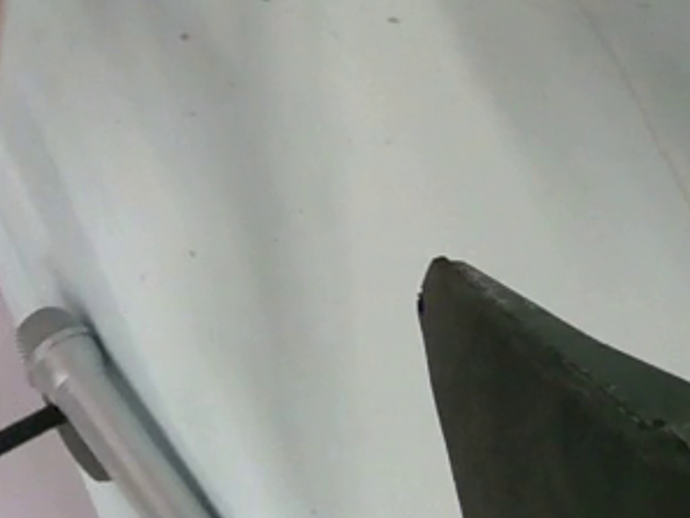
Camera distance of the microphone at (135, 468)?
Answer:
56.9 cm
Judging by depth only, is pixel (463, 135) nearer to the viewer than pixel (393, 358)? True or false?
Answer:
true
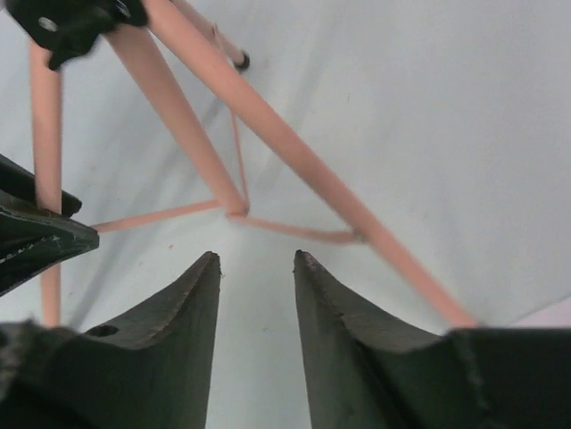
Camera distance of the tripod legs at (278, 144)?
Answer:
16.9 cm
Judging by depth only, is pixel (214, 140) nearer to the viewer than pixel (482, 312)? True or false?
Answer:
false
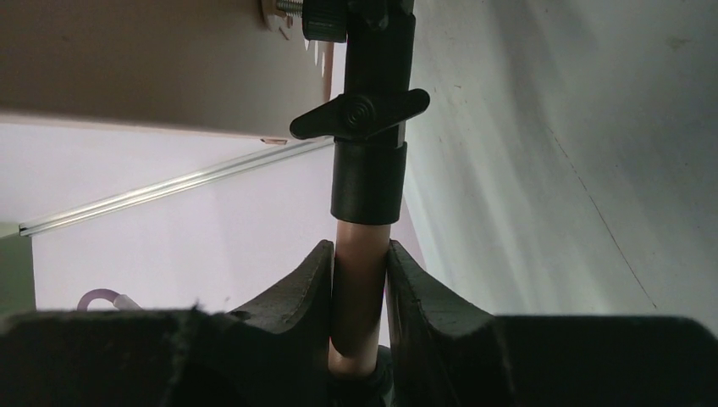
Camera distance of pixel (590, 322)?
Answer:
3.4 cm
Judging by depth only, is pixel (666, 75) nearer to the viewer than the black collar at (368, 182)? True or false?
Answer:
true
